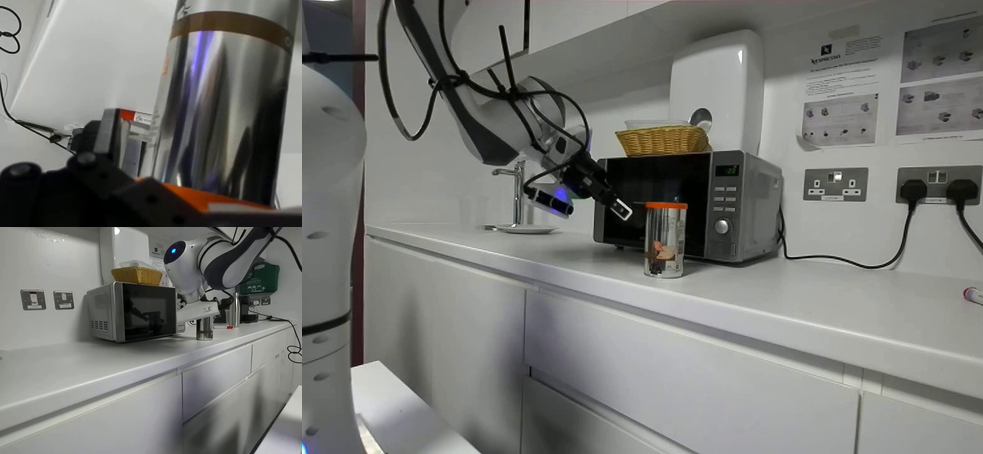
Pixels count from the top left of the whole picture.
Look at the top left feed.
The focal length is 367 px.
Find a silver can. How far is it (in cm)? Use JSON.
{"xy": [227, 96], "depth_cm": 18.3}
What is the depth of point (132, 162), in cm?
104.1
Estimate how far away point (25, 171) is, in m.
0.111
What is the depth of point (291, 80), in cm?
37.1
